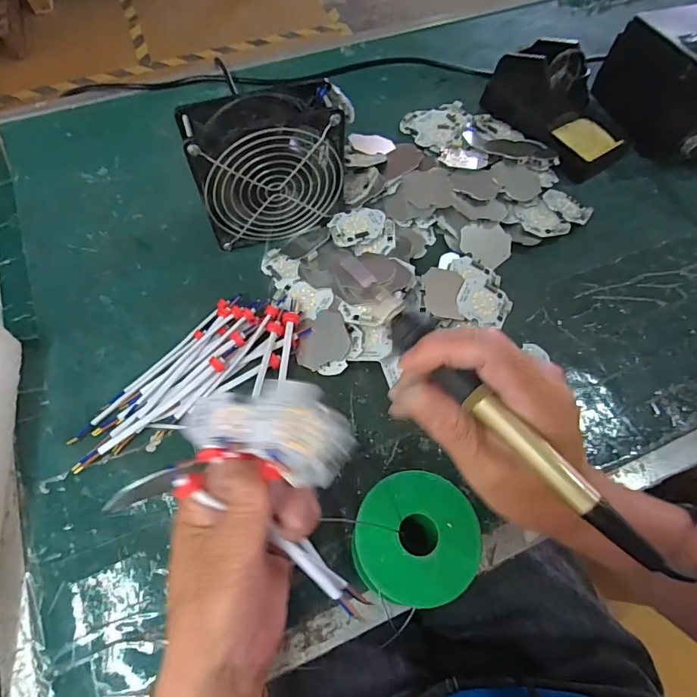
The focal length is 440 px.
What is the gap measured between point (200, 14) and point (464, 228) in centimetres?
210.9

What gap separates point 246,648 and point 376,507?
9.2 centimetres

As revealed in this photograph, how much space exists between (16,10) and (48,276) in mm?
2115

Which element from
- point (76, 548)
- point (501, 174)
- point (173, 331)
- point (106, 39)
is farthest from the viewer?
point (106, 39)

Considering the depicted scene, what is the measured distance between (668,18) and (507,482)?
1.729ft

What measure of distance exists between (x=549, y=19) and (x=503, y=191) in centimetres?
38.0

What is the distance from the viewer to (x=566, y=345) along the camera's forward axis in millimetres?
373

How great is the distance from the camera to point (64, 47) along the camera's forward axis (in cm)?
168.8

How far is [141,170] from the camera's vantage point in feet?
1.478

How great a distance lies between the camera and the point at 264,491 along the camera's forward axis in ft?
0.654

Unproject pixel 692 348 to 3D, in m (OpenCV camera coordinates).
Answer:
(0.291, 0.000, 0.371)

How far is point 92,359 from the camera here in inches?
13.99

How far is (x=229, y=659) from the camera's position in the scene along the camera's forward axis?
0.660ft

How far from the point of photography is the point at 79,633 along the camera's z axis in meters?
0.275

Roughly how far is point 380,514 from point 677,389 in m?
0.279

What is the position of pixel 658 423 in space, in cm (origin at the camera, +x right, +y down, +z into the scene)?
(24.2, 5.8, 34.2)

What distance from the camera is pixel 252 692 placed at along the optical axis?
21.7 cm

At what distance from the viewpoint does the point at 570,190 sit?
44.8 centimetres

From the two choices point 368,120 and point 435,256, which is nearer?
point 435,256

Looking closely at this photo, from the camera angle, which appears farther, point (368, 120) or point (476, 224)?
point (368, 120)

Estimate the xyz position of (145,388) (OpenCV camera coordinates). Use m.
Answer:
(-0.157, 0.031, 0.339)

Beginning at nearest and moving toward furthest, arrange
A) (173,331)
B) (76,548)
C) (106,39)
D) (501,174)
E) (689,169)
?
(76,548)
(173,331)
(501,174)
(689,169)
(106,39)
